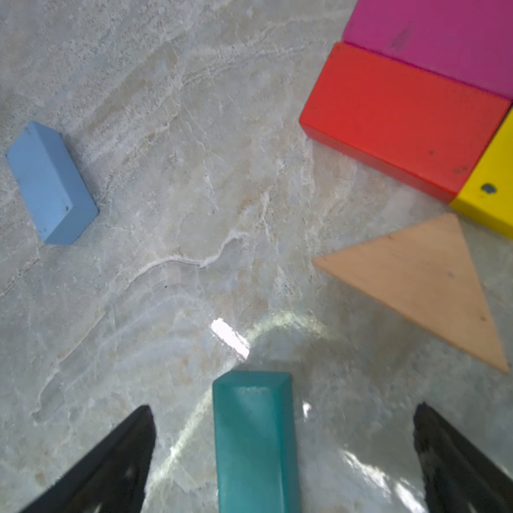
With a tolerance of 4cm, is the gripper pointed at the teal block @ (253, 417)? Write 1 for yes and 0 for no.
1

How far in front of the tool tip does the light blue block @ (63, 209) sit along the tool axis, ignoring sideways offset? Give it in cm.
7.8

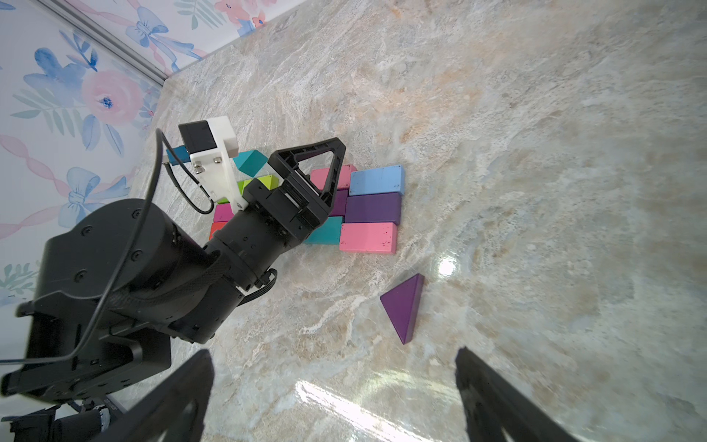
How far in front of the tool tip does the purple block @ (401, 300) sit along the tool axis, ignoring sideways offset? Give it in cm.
10.5

